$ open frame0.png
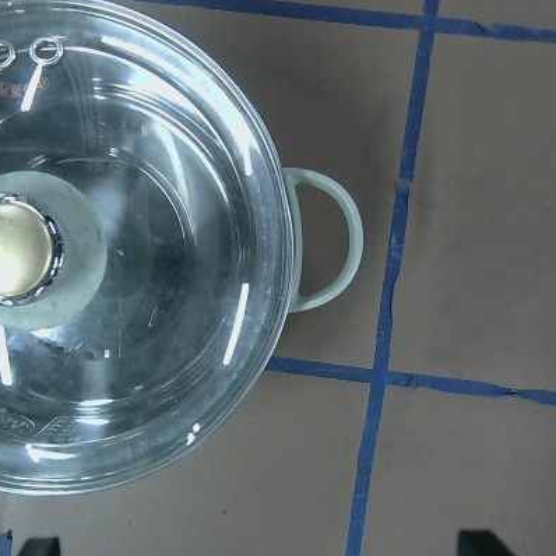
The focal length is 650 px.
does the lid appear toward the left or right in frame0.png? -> left
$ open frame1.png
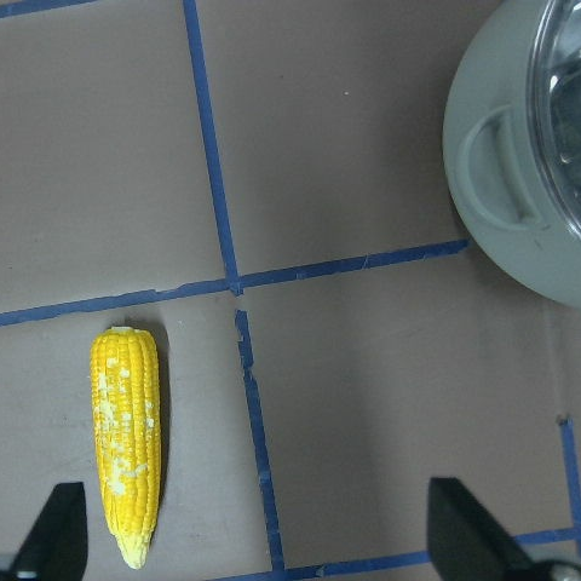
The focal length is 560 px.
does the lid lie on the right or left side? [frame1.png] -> right
